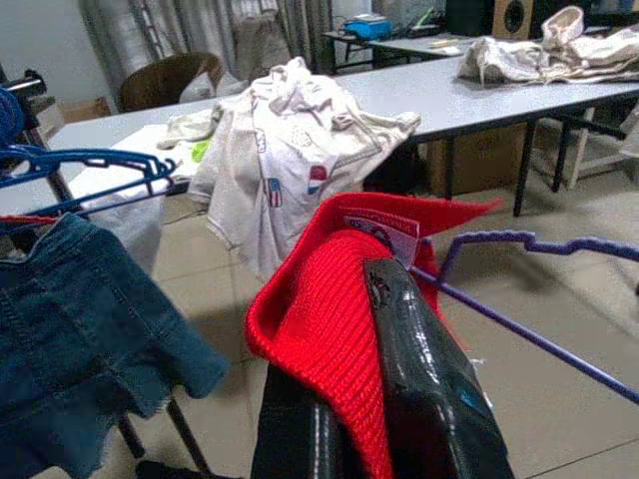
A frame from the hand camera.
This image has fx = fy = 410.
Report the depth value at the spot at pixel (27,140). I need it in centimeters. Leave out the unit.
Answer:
46.9
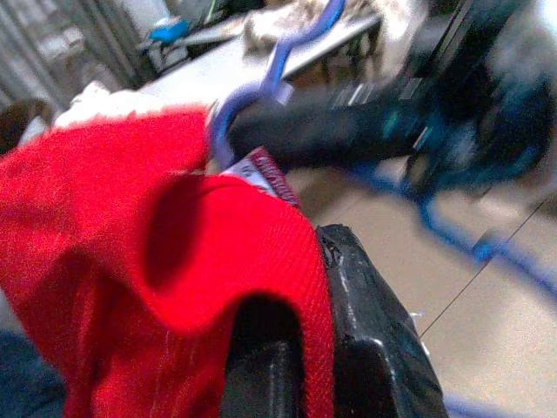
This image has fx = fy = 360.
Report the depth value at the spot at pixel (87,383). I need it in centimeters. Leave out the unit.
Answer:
10.9
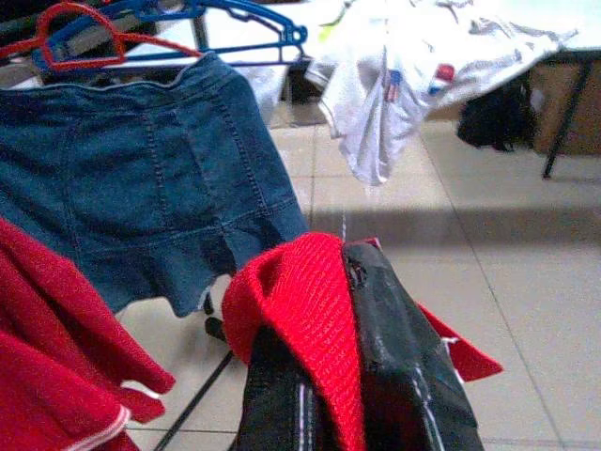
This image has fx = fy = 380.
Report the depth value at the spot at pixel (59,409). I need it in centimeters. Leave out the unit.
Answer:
25.2
